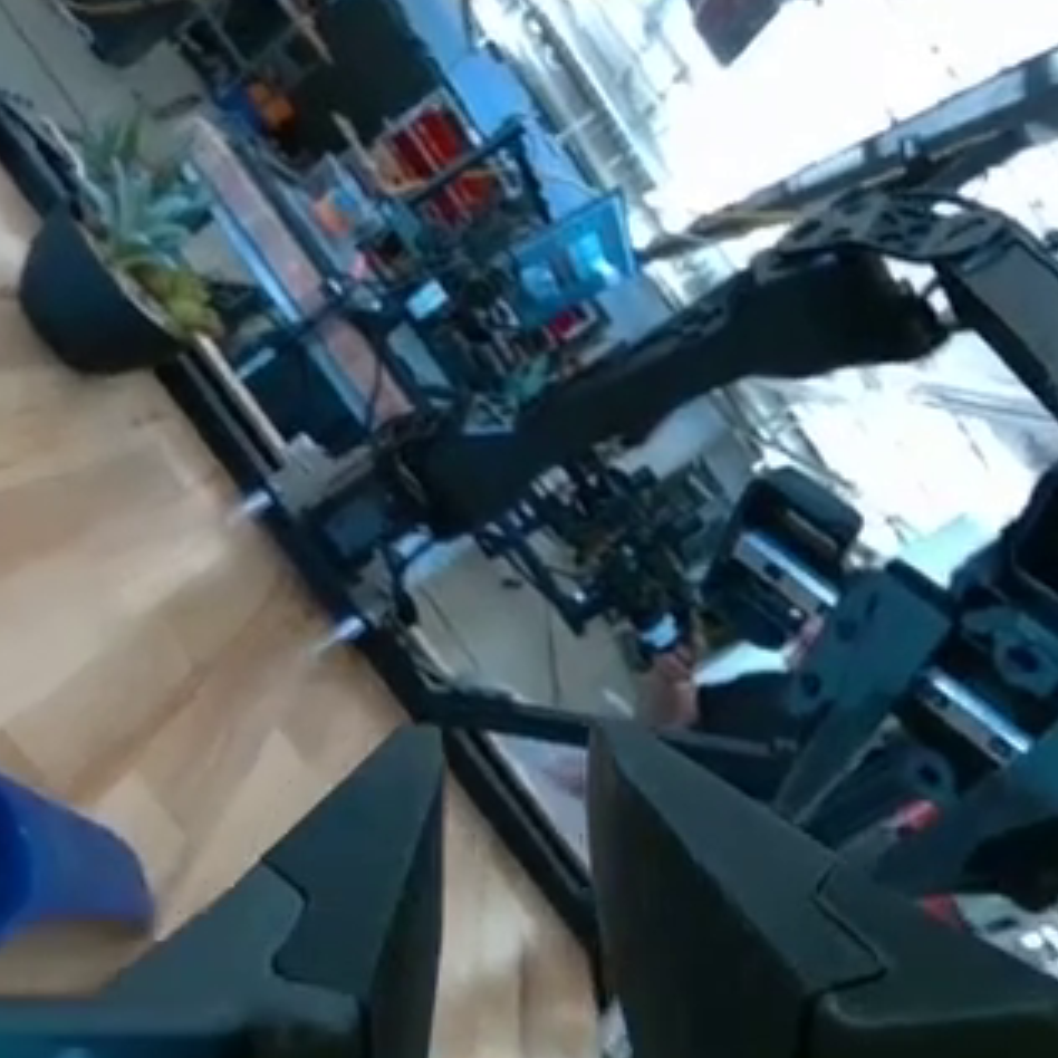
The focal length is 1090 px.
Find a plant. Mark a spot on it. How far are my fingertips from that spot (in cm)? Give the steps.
Where the fingertips would meet: pixel (529, 778), depth ≈ 11.0 cm
Plant: pixel (142, 195), depth ≈ 59.3 cm
Ahead = object depth - fingertip depth = 59.3 - 11.0 = 48.3 cm
Right of the fingertips ≈ -16.7 cm
Down from the fingertips ≈ -23.5 cm
Straight-line distance = √(ahead² + right² + down²) = √(48.3² + (-16.7)² + (-23.5)²) = 56.2 cm
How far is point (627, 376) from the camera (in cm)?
66.7
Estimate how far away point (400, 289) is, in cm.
209.3
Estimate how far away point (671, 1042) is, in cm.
8.1
